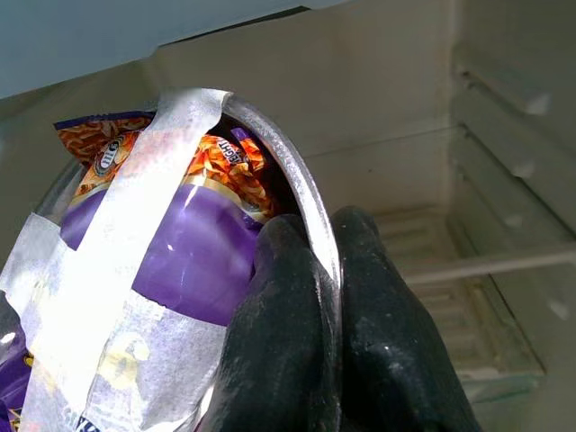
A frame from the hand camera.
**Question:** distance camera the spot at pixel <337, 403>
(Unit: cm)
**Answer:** Its depth is about 6.2 cm.

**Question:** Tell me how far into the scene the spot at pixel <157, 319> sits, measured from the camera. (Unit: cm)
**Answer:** About 9.4 cm from the camera.

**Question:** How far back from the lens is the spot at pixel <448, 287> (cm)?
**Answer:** I'd estimate 43.6 cm.

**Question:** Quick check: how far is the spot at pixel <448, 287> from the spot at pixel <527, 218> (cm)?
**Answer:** 12.3 cm or so.

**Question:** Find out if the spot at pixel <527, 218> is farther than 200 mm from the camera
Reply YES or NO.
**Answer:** YES.

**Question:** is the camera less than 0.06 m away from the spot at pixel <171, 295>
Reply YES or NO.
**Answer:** NO.

